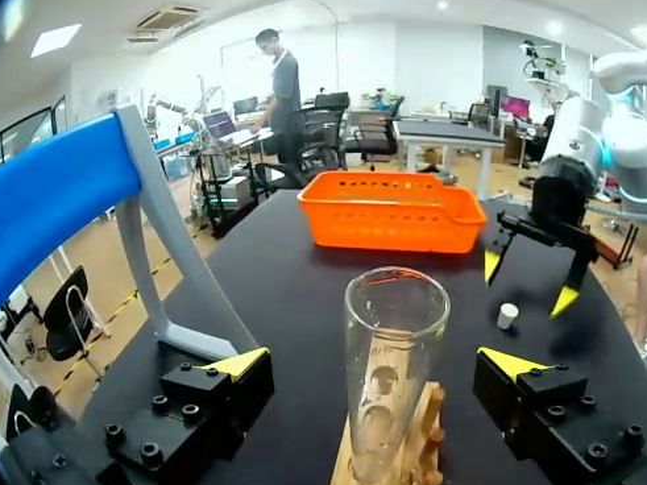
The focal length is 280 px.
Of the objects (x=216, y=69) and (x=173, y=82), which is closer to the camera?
(x=173, y=82)

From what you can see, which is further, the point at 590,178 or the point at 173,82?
the point at 173,82

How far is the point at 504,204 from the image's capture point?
22.16 inches

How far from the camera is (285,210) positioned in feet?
2.029

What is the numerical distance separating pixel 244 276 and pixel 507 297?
38.7 centimetres

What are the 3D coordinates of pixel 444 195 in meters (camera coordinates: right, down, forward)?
(0.228, -0.091, 0.493)

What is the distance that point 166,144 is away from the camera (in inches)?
112.82

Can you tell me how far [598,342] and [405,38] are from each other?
207.45 inches

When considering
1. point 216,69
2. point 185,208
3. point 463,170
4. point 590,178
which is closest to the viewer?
point 590,178

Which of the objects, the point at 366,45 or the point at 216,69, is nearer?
the point at 366,45

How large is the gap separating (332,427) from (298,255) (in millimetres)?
289

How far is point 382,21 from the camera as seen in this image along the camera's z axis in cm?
373.6

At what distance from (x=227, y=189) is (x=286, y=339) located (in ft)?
7.917

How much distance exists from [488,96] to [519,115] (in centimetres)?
67.8

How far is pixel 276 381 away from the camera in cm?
25.8

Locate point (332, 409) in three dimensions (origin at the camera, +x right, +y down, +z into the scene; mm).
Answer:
(3, 153, 226)

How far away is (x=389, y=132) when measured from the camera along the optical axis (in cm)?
235.1

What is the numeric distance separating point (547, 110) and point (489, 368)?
19.496ft

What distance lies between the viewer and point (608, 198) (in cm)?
236.6

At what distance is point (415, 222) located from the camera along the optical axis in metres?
0.392

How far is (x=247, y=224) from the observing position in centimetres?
57.6

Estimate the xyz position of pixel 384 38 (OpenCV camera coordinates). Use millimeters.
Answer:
(887, -3614, 3902)

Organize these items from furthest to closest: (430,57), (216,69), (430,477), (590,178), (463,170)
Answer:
(216,69), (430,57), (463,170), (590,178), (430,477)
